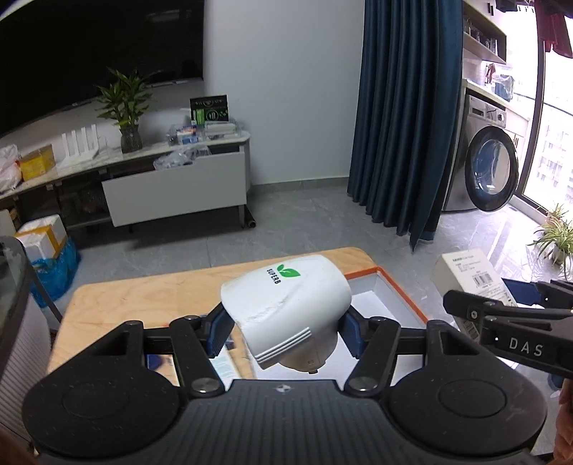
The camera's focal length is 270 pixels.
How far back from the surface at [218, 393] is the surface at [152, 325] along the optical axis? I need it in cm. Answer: 29 centimetres
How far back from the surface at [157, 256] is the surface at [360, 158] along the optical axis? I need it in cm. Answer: 37 centimetres
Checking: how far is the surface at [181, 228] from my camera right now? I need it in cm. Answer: 133 centimetres
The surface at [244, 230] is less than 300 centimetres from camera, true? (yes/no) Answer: Yes
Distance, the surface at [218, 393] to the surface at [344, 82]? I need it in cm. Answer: 173 centimetres
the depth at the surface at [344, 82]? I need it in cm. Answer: 139 centimetres
